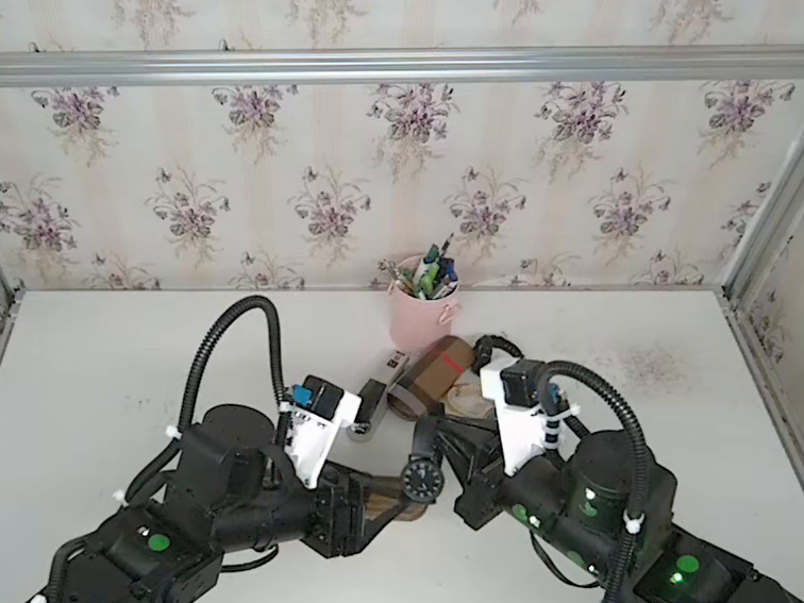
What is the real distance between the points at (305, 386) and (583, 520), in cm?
25.2
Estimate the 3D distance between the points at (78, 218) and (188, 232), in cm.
16.1
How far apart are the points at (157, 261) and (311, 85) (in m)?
0.370
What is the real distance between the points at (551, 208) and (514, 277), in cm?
14.0
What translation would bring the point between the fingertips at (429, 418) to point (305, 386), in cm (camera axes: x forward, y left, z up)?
-4.3, 11.1, 3.1
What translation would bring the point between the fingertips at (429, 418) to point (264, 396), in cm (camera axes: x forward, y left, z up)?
-6.0, 14.5, 2.3
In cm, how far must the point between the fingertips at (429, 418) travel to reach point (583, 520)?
18.8
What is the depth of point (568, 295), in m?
1.250
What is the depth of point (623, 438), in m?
0.564
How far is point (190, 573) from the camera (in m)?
0.558
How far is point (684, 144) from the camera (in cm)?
108.4
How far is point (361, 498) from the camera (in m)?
0.651
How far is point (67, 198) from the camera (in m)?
1.123
